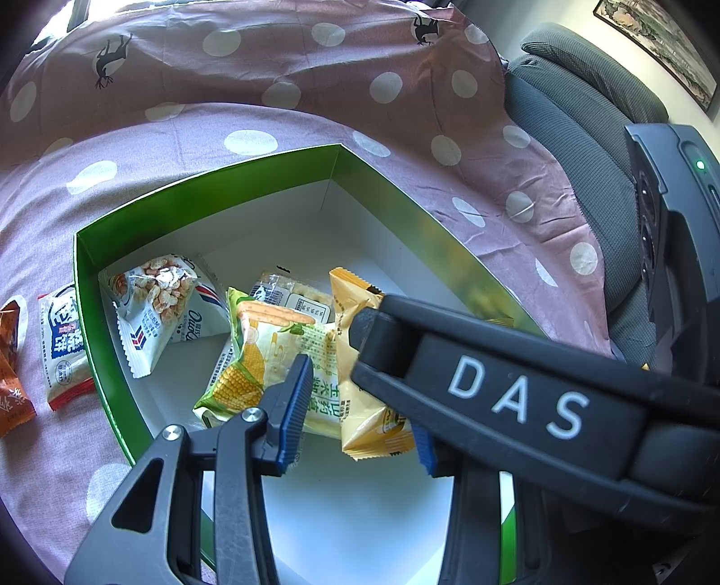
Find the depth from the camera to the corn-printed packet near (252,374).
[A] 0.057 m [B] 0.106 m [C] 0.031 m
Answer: B
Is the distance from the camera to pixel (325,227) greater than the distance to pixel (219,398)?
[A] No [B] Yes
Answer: B
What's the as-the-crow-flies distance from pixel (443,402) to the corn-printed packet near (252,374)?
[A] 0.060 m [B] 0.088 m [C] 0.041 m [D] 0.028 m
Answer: B
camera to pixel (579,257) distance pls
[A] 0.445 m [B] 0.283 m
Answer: A
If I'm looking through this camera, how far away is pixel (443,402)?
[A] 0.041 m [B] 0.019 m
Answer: A
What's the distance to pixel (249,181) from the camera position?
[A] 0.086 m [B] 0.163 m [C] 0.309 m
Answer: B
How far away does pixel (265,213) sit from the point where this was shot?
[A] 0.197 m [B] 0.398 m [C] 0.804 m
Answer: A
